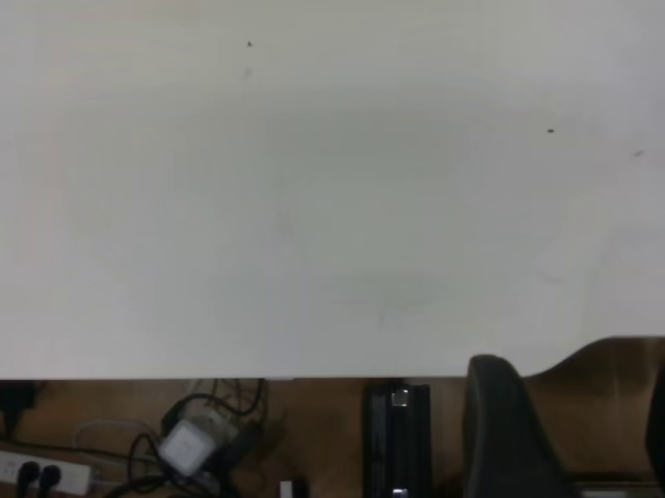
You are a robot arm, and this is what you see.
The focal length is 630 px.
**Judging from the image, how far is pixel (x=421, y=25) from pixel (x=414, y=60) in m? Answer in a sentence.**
The distance separating pixel (x=421, y=25) and pixel (x=414, y=60) is roughly 0.026 m.

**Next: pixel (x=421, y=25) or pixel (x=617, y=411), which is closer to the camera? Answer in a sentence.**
Between pixel (x=421, y=25) and pixel (x=617, y=411), the lens is nearest to pixel (x=421, y=25).

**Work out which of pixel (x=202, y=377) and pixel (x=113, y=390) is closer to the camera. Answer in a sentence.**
Of the two, pixel (x=202, y=377) and pixel (x=113, y=390), the one nearest the camera is pixel (x=202, y=377).

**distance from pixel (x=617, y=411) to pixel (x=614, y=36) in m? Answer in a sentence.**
The Euclidean distance from pixel (x=617, y=411) to pixel (x=614, y=36) measures 0.956 m.

